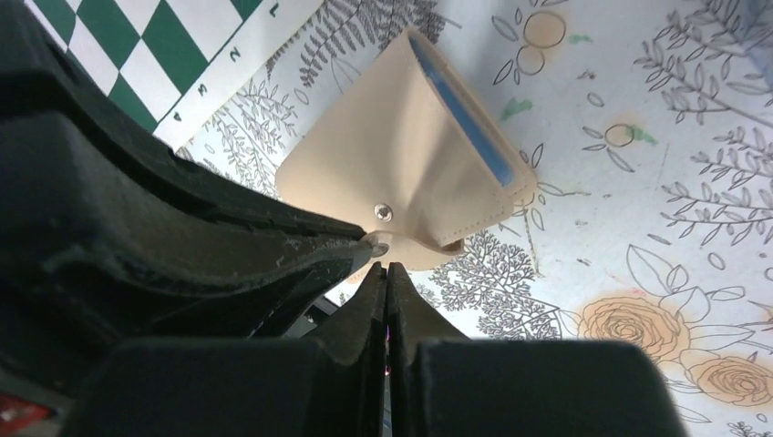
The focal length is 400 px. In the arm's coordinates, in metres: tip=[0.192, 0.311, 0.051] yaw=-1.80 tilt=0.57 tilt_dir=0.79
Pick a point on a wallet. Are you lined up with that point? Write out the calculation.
Wallet: at (404, 166)
Where the gripper would land: (403, 253)
Gap right in the picture: about -0.004 m
Gap up in the picture: about 0.035 m
Picture right, in the arm's axes = (cos(yaw), sin(yaw)) = (cos(-1.80), sin(-1.80)) = (-0.227, -0.974)
Picture up, in the arm's axes = (-sin(yaw), cos(yaw)) = (0.974, -0.227)
Move = gap right * picture right + gap up * picture up = -0.004 * (-0.227, -0.974) + 0.035 * (0.974, -0.227) = (0.035, -0.004) m
Target = tip + move = (0.192, 0.311) + (0.035, -0.004) = (0.227, 0.307) m
Length of the move = sqrt(0.035^2 + (-0.004)^2) = 0.035 m
Lined up (within 0.02 m)? 0.035 >= 0.02, so no
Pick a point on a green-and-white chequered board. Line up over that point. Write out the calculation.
Green-and-white chequered board: at (170, 54)
Where the gripper would land: (403, 253)
Gap right in the picture: about -0.160 m
Gap up in the picture: about 0.057 m
Picture right, in the arm's axes = (cos(yaw), sin(yaw)) = (cos(-1.80), sin(-1.80)) = (-0.227, -0.974)
Picture up, in the arm's axes = (-sin(yaw), cos(yaw)) = (0.974, -0.227)
Move = gap right * picture right + gap up * picture up = -0.160 * (-0.227, -0.974) + 0.057 * (0.974, -0.227) = (0.092, 0.143) m
Target = tip + move = (0.192, 0.311) + (0.092, 0.143) = (0.284, 0.454) m
Length of the move = sqrt(0.092^2 + 0.143^2) = 0.170 m
Already lined up (within 0.02 m)? 0.170 >= 0.02, so no
